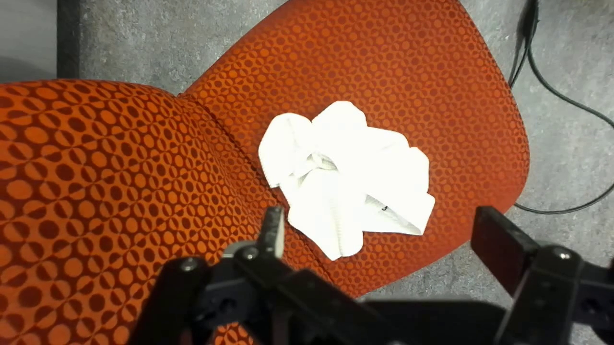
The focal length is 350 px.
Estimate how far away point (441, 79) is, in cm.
57.7
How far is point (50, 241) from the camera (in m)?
0.227
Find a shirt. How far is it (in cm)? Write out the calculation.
Pixel: (345, 182)
Edges: (283, 194), (423, 153)
Apparent size = √((423 - 283)² + (194 - 153)²) = 146 px
True size ≈ 24.4 cm
Depth = focal length × true size / apparent size = 350 × 24.4 / 146 = 58.5 cm
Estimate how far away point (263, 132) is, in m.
0.595
